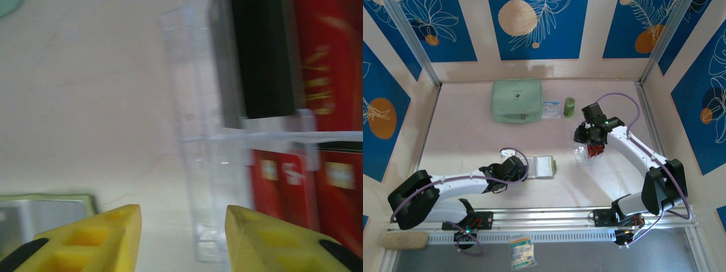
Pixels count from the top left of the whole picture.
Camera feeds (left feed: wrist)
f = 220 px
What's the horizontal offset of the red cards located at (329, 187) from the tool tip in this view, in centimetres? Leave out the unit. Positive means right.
+6.6
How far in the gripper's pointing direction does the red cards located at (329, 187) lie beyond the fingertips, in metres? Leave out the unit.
0.010
